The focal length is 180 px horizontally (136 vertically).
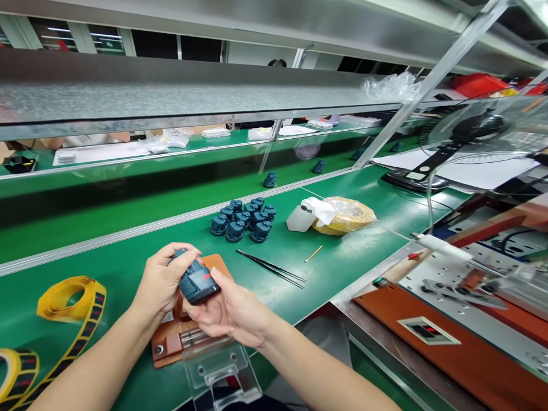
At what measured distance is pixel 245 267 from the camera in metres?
0.442

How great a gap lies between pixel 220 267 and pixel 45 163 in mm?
1112

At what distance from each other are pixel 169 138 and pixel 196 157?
25.4cm

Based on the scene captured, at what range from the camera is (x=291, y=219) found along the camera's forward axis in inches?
23.35

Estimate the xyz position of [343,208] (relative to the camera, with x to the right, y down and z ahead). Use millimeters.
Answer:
(177, 11, 603)

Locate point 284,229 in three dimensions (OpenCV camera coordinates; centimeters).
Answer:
(2.6, 9.9, 61.4)

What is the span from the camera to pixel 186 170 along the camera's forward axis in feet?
4.102

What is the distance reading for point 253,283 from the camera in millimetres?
416

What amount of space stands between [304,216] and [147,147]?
3.346 feet

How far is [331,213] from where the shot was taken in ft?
1.709

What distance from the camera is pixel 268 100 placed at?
1.744 feet

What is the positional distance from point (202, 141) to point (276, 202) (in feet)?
3.226

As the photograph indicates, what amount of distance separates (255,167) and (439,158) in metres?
1.482

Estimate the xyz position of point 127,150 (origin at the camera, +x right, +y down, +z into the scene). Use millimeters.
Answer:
(-900, -474, 902)

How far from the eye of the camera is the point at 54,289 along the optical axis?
225 millimetres

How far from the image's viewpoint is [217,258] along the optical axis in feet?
1.414

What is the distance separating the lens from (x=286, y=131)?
157.5 centimetres
